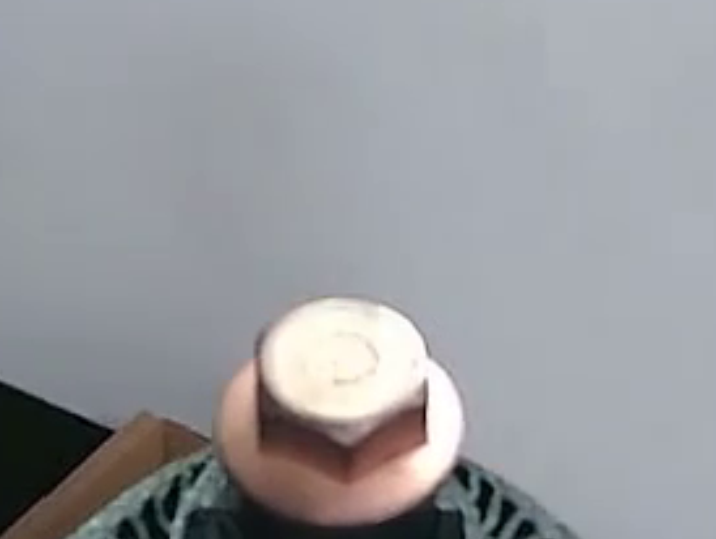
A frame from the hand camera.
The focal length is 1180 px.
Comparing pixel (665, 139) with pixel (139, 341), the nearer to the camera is pixel (665, 139).
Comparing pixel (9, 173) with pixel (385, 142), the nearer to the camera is pixel (385, 142).
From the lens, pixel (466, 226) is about 28.5 cm away.
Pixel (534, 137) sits 27.0 cm from the camera.
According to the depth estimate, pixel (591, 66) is 25.9 cm from the camera.
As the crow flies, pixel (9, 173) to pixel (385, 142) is 11.1 cm.
